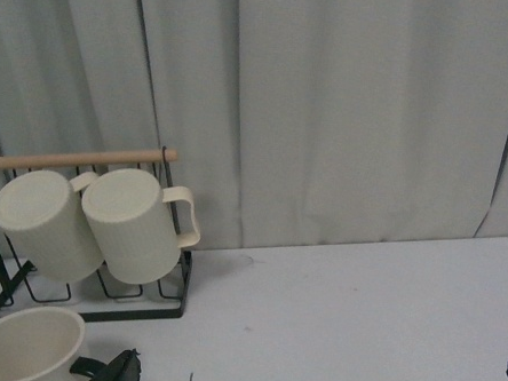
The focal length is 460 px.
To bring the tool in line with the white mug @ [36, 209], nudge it left.
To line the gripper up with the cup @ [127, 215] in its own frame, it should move 5.5 inches to the left and 4.4 inches down.
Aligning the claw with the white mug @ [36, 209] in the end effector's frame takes 8.9 inches to the left and 4.3 inches down.
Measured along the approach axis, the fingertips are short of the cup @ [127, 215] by 11.8 inches.
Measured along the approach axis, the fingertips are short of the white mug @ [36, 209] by 12.0 inches.
